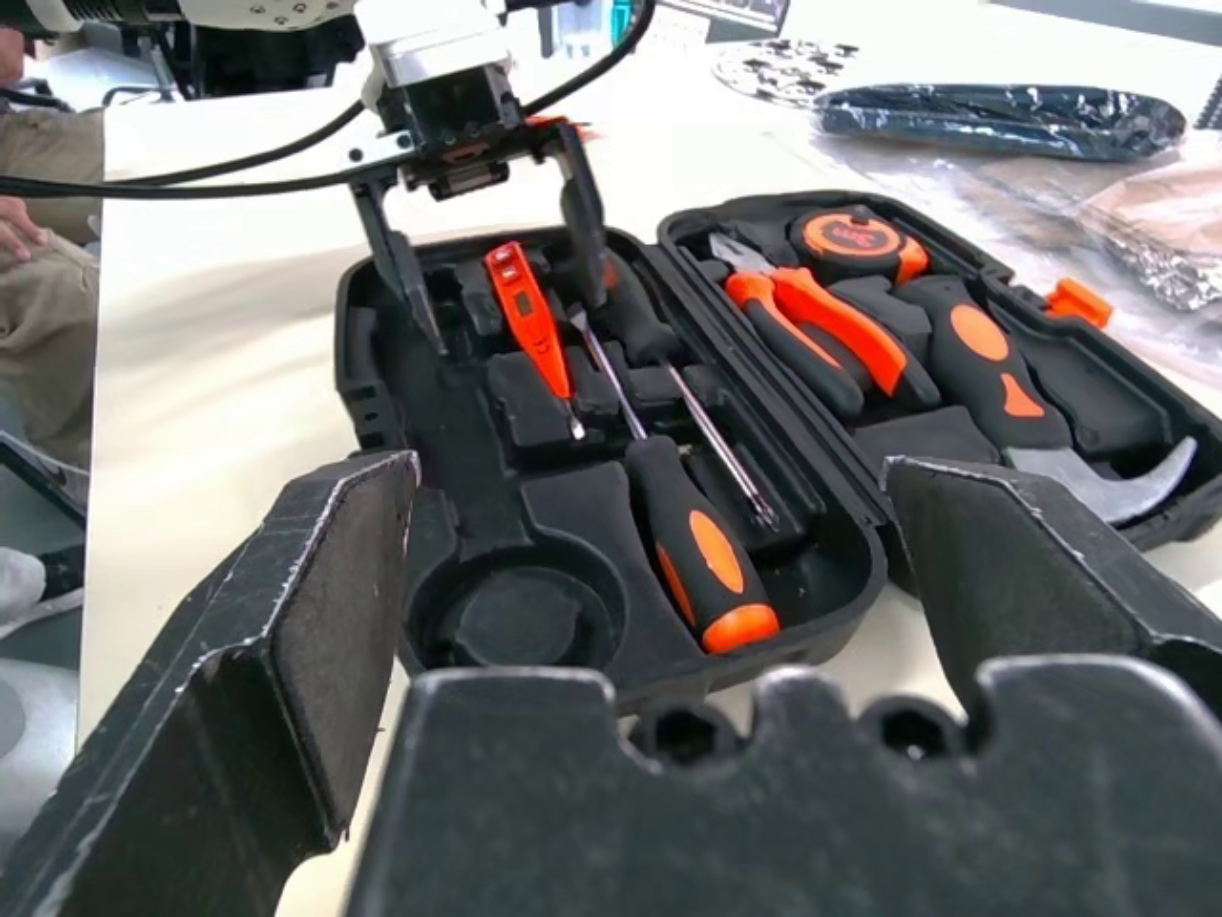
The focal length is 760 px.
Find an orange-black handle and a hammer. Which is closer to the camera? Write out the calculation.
Orange-black handle: pixel (711, 574), depth ≈ 21.7 cm
Hammer: pixel (974, 363), depth ≈ 28.9 cm
Depths: 21.7 < 28.9
Answer: orange-black handle
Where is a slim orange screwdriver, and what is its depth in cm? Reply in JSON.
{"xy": [524, 304], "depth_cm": 30.8}
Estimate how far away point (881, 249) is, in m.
0.359
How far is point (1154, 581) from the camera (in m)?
0.061
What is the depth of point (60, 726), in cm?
35.5
